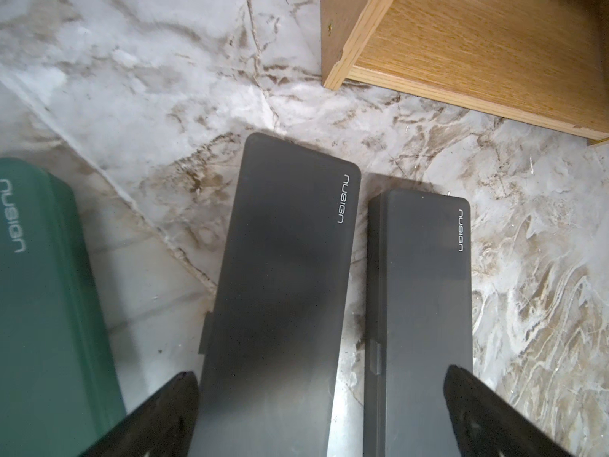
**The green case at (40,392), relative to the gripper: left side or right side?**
Left.

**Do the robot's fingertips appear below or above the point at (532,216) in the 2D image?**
Below.

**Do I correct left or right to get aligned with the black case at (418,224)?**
Right.

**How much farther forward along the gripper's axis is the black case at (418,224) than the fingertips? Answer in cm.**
8.8 centimetres.

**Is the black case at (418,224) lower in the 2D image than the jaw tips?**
No.

